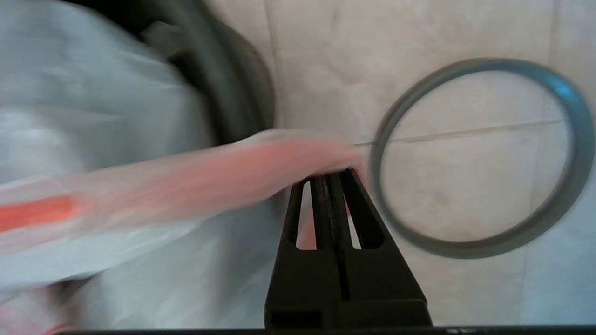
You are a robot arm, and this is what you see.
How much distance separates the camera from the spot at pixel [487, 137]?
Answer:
0.355 m
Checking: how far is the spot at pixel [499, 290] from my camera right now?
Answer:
0.427 m
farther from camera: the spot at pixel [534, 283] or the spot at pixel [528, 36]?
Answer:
the spot at pixel [534, 283]
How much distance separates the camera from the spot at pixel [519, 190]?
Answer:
0.373 m
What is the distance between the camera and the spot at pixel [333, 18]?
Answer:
0.324 m
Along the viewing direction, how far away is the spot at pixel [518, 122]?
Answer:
0.346 m
